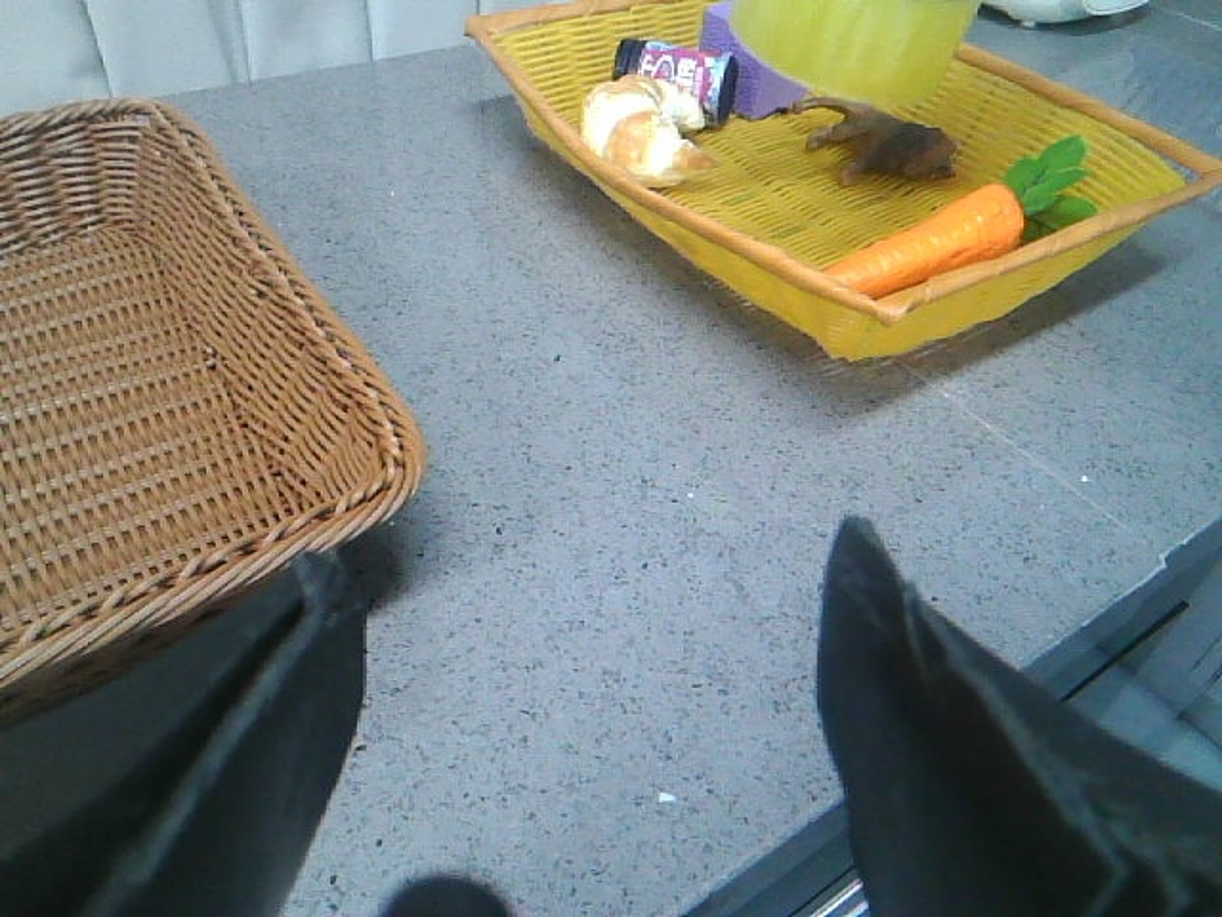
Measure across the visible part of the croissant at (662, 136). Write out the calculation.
Physical span ≈ 8.9 cm
Endpoints: (590, 91), (711, 167)
Span in the image = √((711 - 590)² + (167 - 91)²) = 143 px
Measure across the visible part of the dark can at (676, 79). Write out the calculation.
Physical span ≈ 8.3 cm
Endpoints: (613, 68), (733, 90)
Span in the image = √((733 - 613)² + (90 - 68)²) = 122 px
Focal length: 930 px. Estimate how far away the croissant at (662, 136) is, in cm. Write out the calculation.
Depth = focal length × physical span / span in the image = 930 × 8.9 / 143 = 57.9 cm
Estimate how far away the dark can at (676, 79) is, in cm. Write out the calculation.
Depth = focal length × physical span / span in the image = 930 × 8.3 / 122 = 63.3 cm
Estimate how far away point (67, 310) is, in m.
0.455
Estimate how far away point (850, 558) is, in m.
0.108
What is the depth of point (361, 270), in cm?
52.1
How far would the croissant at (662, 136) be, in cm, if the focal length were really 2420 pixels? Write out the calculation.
Depth = focal length × physical span / span in the image = 2420 × 8.9 / 143 = 150.6 cm
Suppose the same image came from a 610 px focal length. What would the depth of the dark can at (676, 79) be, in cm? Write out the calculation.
Depth = focal length × physical span / span in the image = 610 × 8.3 / 122 = 41.5 cm
